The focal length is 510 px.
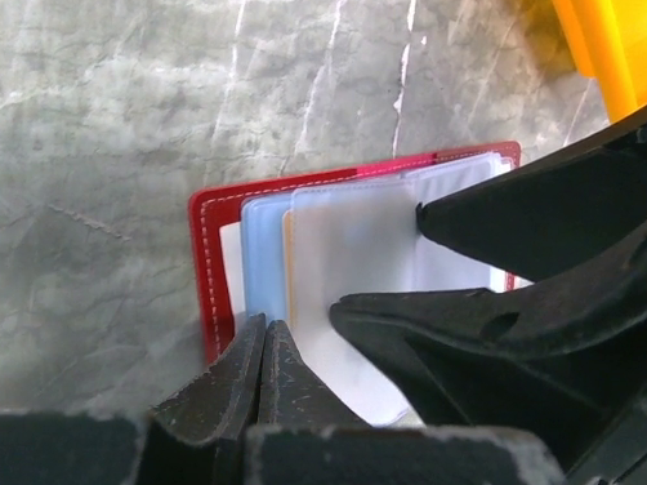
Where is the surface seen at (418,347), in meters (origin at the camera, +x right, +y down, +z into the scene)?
(0.024, 0.027, 0.131)

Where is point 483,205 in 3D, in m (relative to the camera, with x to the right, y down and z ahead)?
(0.052, -0.012, 0.168)

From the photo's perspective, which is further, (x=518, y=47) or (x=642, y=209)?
(x=518, y=47)

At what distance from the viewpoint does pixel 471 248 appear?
0.181 m

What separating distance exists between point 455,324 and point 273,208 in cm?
6.6

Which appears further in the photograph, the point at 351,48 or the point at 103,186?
the point at 351,48

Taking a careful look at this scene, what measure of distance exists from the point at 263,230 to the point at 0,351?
2.95 inches

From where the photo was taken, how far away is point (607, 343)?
87 millimetres

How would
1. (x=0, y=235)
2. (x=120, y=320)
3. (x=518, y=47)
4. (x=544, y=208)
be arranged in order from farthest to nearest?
(x=518, y=47) > (x=544, y=208) > (x=120, y=320) > (x=0, y=235)

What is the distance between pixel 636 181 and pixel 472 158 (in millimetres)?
81

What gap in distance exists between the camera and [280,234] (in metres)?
0.153

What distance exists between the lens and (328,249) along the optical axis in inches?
6.53

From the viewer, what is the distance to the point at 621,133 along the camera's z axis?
5.20 inches

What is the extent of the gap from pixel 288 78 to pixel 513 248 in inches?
3.57

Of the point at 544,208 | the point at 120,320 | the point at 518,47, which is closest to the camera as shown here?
the point at 120,320

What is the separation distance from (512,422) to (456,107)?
0.416ft

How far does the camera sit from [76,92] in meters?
0.113

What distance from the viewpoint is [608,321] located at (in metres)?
0.081

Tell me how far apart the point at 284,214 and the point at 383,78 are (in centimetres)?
6.1

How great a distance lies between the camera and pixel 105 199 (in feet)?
0.400

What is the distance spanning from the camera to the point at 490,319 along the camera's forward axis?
0.099 meters

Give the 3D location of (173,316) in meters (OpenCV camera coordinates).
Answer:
(-0.043, 0.021, 0.140)
